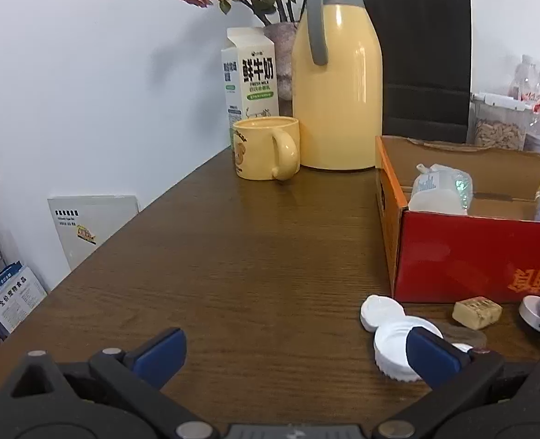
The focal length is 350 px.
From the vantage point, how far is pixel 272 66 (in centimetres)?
56.1

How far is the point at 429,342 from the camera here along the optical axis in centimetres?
11.0

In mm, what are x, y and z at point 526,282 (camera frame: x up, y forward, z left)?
(-42, 193, -182)

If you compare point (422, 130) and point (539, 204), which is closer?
point (539, 204)

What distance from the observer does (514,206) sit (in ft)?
1.178

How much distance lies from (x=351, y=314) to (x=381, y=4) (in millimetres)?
552

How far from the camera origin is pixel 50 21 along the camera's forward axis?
77.1 centimetres

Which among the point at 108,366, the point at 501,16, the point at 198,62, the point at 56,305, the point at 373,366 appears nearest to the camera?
the point at 108,366

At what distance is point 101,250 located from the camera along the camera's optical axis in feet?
1.112

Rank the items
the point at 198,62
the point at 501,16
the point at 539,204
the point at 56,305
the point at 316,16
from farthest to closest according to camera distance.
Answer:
the point at 198,62 > the point at 501,16 > the point at 316,16 > the point at 539,204 > the point at 56,305

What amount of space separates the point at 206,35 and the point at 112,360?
782 millimetres

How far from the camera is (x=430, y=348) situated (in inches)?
4.20

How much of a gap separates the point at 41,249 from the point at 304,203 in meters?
1.278

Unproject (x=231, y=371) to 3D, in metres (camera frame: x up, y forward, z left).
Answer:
(-0.088, 0.187, 0.024)

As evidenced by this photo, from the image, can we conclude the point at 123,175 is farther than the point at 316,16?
Yes

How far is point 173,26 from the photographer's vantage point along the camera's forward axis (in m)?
0.714

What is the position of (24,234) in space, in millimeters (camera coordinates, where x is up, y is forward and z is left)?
(-40, 1194, 1044)

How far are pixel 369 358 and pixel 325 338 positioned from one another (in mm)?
32

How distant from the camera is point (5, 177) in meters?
1.093

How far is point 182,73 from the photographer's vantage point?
761 mm

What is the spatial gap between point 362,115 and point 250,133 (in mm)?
163

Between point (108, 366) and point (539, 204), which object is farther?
point (539, 204)

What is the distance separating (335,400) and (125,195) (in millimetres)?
935
